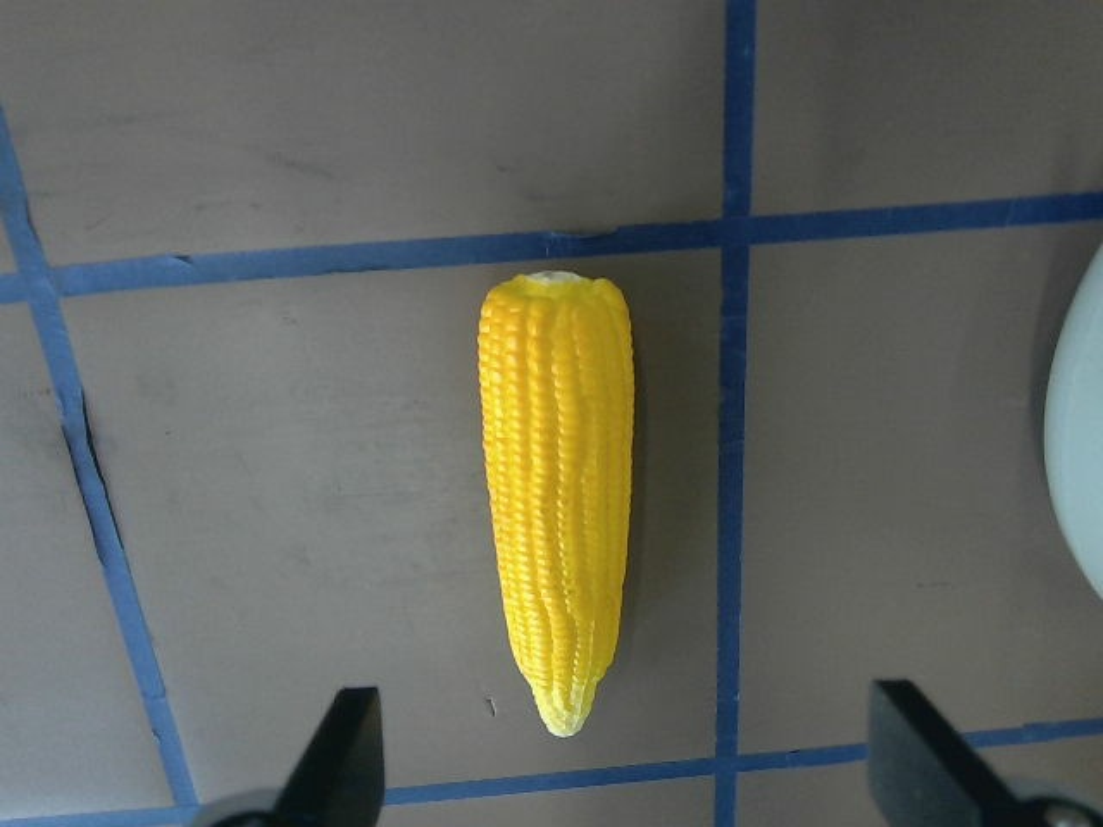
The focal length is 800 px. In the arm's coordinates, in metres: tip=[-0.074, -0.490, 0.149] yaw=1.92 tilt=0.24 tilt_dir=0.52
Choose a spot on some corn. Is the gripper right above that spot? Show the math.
Corn: pixel (557, 383)
Going straight down, the gripper lands at: (580, 485)
Gap right in the picture ≈ -0.007 m
Gap up in the picture ≈ 0.034 m
Picture right, in the arm's axes = (cos(yaw), sin(yaw)) = (cos(1.92), sin(1.92)) = (-0.342, 0.940)
Picture up, in the arm's axes = (-sin(yaw), cos(yaw)) = (-0.940, -0.342)
Move = gap right · picture right + gap up · picture up = -0.007 · (-0.342, 0.940) + 0.034 · (-0.940, -0.342) = (-0.030, -0.018) m
New position = tip + move = (-0.074, -0.490) + (-0.030, -0.018) = (-0.104, -0.508) m
Length of the move = √((-0.030)² + (-0.018)²) = 0.035 m
Lined up (within 0.02 m)? 0.035 ≥ 0.02, so no
